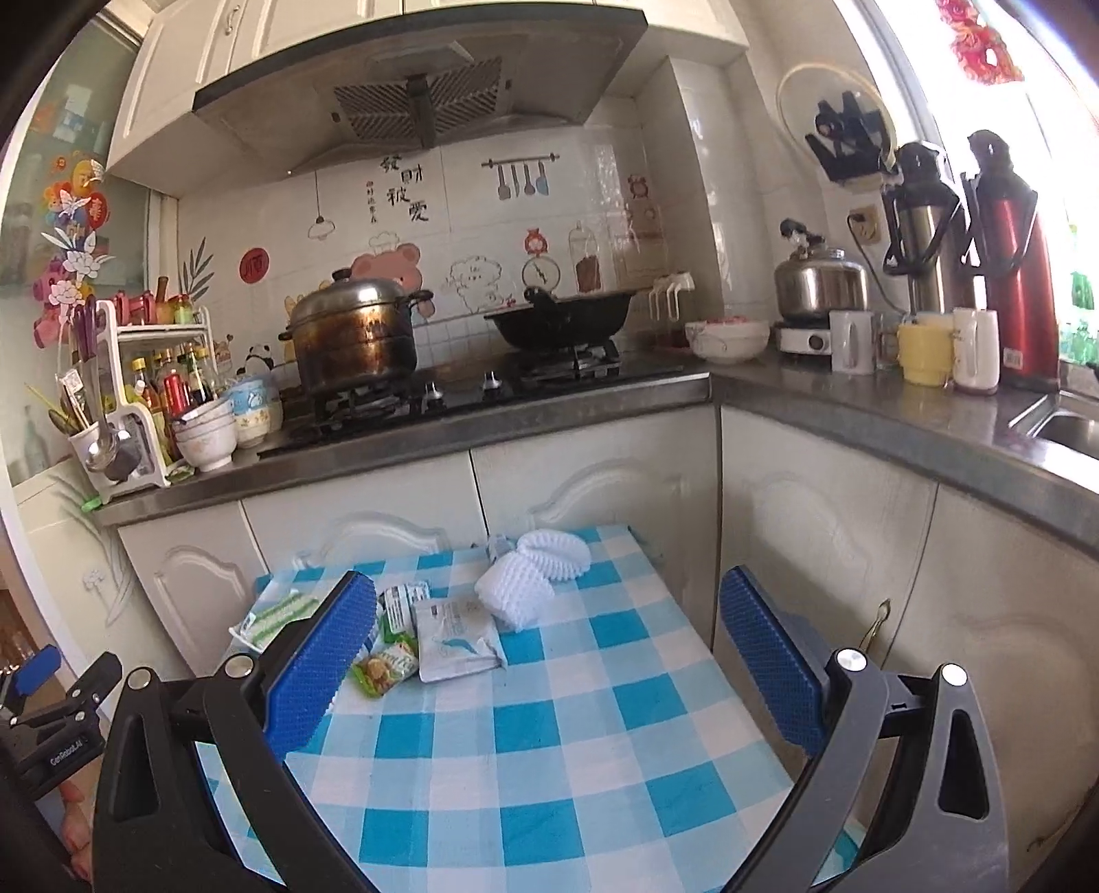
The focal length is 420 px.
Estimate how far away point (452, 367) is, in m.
1.07
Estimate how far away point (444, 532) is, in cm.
64.7
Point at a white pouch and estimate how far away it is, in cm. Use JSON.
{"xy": [459, 640], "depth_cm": 40.7}
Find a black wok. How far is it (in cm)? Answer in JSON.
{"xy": [543, 327], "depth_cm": 75.3}
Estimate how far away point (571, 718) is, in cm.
32.3
